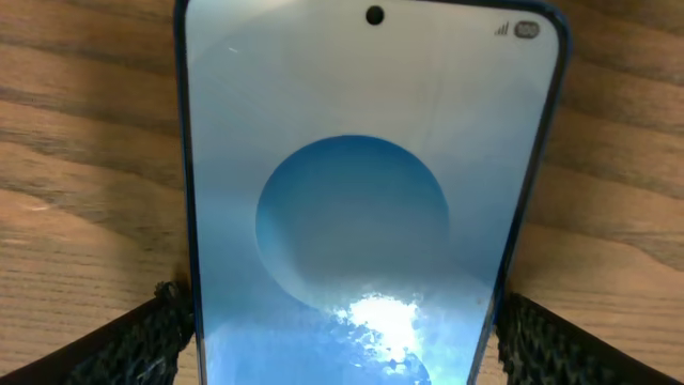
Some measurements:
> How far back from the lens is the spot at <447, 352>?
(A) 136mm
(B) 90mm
B
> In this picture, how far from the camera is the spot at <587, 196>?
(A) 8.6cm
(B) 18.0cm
A
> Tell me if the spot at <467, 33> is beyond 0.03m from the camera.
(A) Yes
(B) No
A
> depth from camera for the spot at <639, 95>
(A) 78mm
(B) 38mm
A
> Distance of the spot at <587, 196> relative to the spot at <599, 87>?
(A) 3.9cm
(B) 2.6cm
B
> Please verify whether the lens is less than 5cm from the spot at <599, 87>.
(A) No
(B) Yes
A
